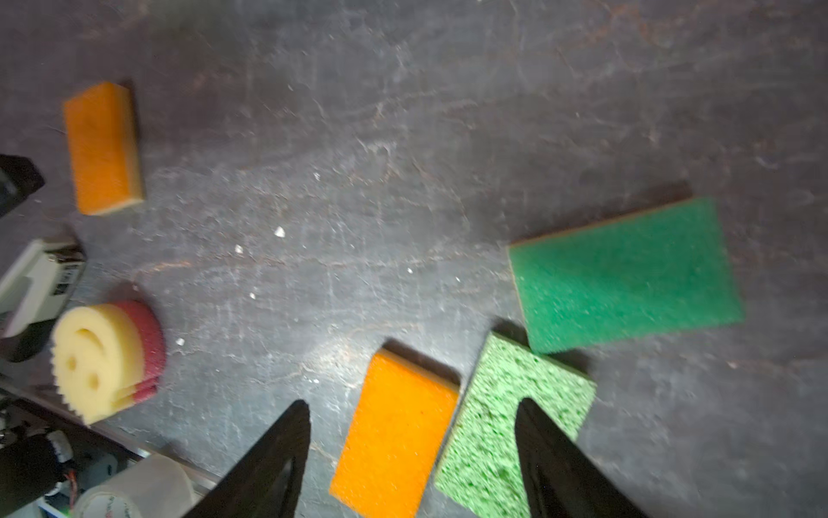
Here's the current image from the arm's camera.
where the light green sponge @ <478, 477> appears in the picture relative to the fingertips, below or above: below
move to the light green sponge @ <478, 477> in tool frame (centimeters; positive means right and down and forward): +5.0, +13.7, +5.6
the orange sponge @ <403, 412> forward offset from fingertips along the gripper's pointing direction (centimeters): 8.3
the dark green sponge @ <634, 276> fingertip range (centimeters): 16.7
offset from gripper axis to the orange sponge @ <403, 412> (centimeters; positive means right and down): -0.4, +11.0
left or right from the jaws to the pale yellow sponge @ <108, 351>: left
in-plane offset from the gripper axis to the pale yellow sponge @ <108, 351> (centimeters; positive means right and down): -28.0, +10.8
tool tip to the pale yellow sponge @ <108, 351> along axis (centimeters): 13.7
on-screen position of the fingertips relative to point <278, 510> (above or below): above
